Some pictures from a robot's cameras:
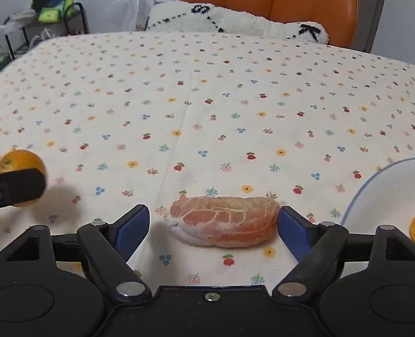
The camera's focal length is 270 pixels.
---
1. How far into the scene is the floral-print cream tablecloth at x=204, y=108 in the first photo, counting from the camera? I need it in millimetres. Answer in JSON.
{"answer_mm": 255}
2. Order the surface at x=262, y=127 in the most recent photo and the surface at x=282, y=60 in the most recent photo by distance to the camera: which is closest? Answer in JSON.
{"answer": "surface at x=262, y=127 in the most recent photo"}
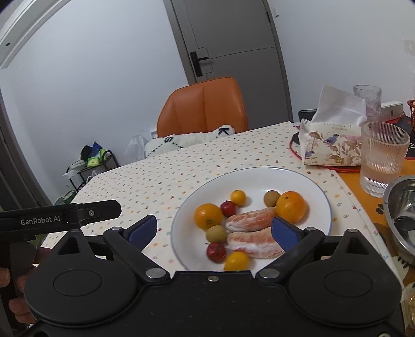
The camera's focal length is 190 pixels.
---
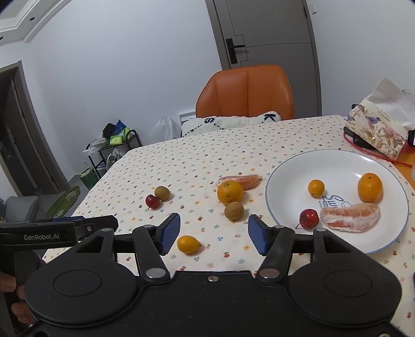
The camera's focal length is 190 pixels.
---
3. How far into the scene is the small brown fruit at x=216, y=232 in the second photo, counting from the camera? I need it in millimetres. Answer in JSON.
{"answer_mm": 238}
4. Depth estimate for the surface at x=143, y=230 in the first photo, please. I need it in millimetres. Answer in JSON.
{"answer_mm": 127}
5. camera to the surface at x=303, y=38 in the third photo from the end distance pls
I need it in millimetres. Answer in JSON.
{"answer_mm": 506}
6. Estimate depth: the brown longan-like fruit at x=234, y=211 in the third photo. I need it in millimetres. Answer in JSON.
{"answer_mm": 258}
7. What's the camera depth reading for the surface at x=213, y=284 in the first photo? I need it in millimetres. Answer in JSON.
{"answer_mm": 149}
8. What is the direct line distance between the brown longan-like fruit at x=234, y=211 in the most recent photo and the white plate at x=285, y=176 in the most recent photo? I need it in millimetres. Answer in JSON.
{"answer_mm": 95}
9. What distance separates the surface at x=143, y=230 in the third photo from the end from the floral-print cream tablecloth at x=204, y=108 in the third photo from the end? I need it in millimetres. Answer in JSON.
{"answer_mm": 157}
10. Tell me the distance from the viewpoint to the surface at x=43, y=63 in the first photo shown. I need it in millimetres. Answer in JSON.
{"answer_mm": 335}
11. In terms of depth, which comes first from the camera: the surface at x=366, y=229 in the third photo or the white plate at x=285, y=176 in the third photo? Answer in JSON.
{"answer": "surface at x=366, y=229 in the third photo"}
